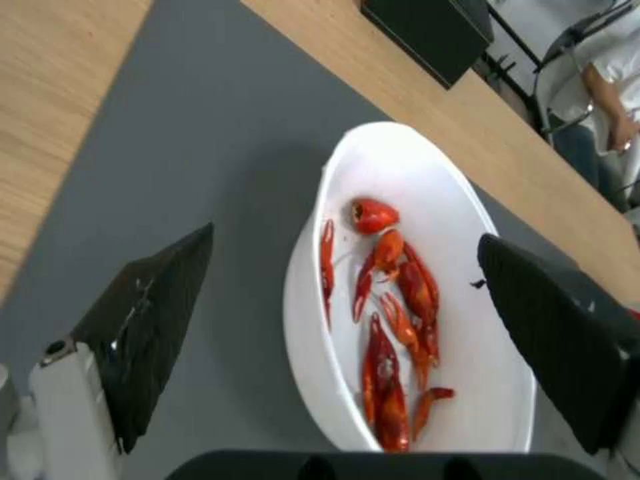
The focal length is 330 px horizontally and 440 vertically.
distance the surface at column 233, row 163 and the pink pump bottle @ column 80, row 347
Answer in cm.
not in view
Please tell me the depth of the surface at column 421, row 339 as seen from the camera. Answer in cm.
32.7 centimetres
